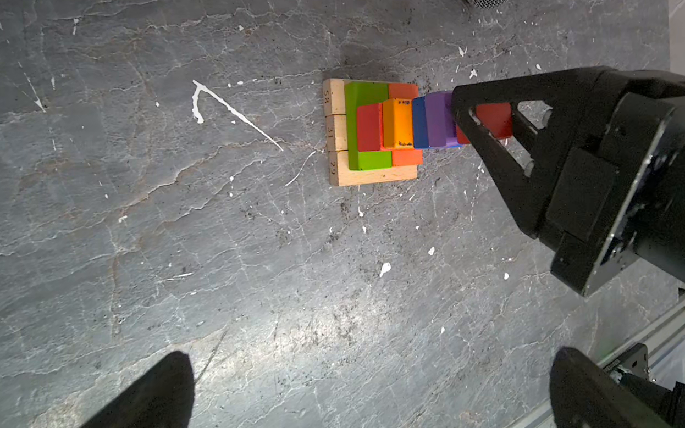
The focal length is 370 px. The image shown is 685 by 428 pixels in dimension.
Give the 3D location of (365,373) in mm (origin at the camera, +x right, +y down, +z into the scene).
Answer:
(20, 118, 318)

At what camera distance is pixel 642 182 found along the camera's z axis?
0.109 m

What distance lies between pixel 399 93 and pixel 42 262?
0.235m

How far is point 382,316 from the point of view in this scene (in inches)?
12.62

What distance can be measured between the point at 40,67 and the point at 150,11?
0.204 ft

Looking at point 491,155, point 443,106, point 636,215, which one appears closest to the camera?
point 636,215

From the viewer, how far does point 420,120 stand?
0.709 feet

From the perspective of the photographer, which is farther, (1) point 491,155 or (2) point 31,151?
(2) point 31,151

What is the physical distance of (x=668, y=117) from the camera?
0.096 m

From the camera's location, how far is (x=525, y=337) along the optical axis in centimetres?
41.8

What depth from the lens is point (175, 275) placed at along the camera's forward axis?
0.243 metres

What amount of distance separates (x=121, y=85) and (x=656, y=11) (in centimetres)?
75.3

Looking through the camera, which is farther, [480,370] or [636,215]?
[480,370]

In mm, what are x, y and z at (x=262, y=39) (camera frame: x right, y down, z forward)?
(-55, -114, 249)

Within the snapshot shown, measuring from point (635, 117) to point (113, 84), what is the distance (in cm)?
25.0

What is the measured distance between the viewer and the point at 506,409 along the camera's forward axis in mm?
411

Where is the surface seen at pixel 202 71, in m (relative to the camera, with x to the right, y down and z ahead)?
(-0.089, -0.086, 0.235)

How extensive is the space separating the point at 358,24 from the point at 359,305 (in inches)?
8.29

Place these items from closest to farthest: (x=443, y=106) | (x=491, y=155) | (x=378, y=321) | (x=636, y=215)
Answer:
1. (x=636, y=215)
2. (x=491, y=155)
3. (x=443, y=106)
4. (x=378, y=321)

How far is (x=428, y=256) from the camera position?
0.339 m

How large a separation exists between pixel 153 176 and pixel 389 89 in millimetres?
166

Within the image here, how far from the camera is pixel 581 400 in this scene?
0.082 meters

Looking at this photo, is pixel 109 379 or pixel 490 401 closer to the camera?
pixel 109 379
